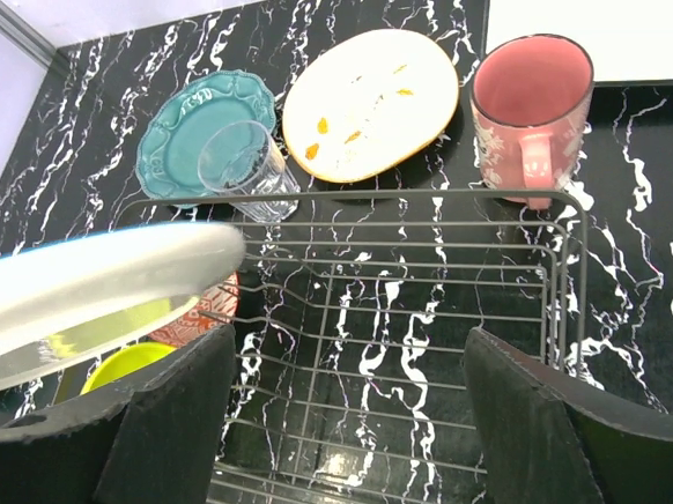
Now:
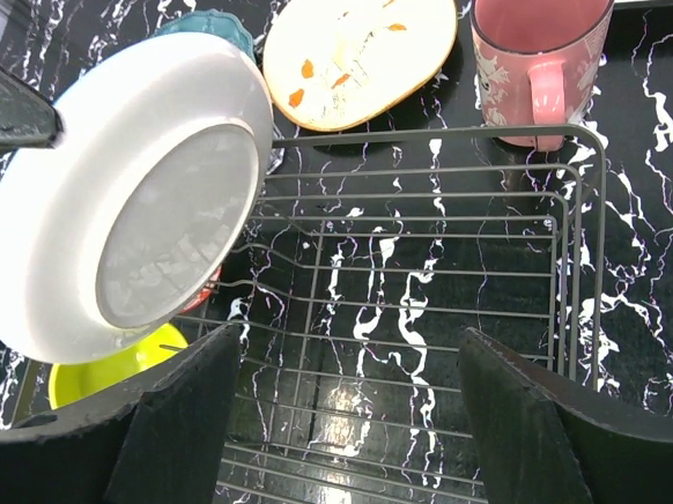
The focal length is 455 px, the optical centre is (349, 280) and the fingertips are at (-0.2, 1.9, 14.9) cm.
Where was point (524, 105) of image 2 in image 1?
[516, 169]
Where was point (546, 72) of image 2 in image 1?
[535, 142]
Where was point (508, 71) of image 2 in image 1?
[502, 139]
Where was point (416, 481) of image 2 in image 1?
out of view
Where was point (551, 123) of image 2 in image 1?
[539, 187]
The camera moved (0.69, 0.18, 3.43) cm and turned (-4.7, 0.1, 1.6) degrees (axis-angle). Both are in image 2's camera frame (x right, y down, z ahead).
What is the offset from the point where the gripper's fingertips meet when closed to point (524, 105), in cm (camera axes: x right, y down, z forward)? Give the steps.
Same point in image 1: (516, 169)
Lens distortion: small
With the camera's turn undone = (516, 169) rotated by (4.7, -0.1, -1.6) degrees = (515, 124)
Disparity in y = 124 - 105 = 19 px
Pixels from centre = 124 - 280 = -156 px
Depth = (focal length * move down - pixels from centre * move ahead) / disparity = (455 * 0.18 - (-156) * 3.43) / 19 = (81.9 - (-535.08)) / 19 = 616.98 / 19 = 32.5 cm
Right of the camera ≈ 12.7 cm
Down from the camera ≈ -12.6 cm
From the fingertips = (right, down, depth) - fingertips = (12.7, -12.6, 32.5) - (-0.2, 1.9, 14.9) = (12.9, -14.5, 17.6) cm
Between the fingers? no
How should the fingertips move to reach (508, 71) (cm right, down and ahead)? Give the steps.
Same point in image 1: (502, 139)
Lens distortion: small, but the point shifts too little to triangulate reliably
Estimated depth ≈ 29.9 cm
Right of the camera ≈ 10.6 cm
Down from the camera ≈ -13.9 cm
From the fingertips = (right, down, depth) - fingertips = (10.6, -13.9, 29.9) - (-0.2, 1.9, 14.9) = (10.8, -15.8, 15.0) cm
Between the fingers? no
